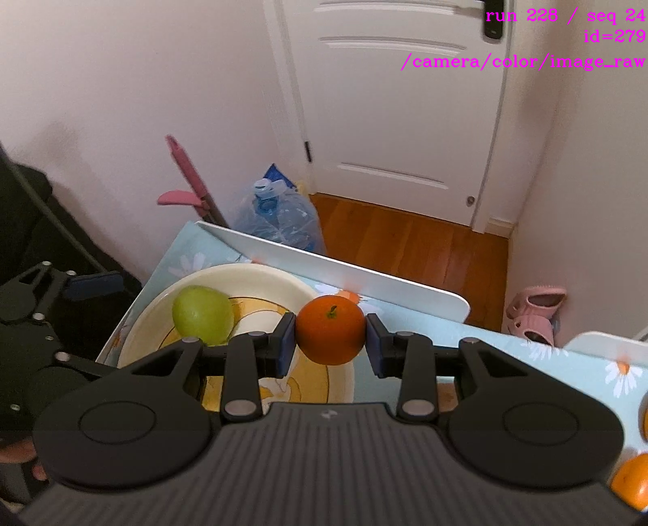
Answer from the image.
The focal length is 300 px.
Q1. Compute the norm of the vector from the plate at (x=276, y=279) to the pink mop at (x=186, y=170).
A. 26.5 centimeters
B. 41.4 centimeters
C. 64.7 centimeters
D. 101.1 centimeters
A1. A.

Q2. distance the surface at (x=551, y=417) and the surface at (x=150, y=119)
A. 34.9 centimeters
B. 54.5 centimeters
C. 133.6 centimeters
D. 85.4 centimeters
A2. D.

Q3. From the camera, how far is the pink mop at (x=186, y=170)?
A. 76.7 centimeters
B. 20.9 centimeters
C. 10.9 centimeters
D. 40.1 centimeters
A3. D.

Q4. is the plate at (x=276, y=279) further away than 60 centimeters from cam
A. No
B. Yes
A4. A.

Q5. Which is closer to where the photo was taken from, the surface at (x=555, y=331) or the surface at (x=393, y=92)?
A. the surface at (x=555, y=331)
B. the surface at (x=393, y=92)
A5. A.

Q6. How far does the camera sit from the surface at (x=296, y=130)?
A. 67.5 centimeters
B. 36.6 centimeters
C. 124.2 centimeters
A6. C.

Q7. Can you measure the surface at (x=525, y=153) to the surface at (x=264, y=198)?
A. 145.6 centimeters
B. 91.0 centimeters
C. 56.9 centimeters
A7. B.

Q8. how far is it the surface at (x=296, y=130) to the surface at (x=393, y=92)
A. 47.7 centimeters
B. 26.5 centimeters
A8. A.

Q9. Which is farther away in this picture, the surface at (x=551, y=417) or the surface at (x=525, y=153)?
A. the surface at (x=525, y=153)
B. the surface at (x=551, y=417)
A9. A.

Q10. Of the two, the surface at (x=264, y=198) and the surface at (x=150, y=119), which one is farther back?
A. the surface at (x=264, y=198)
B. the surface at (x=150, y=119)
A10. A.

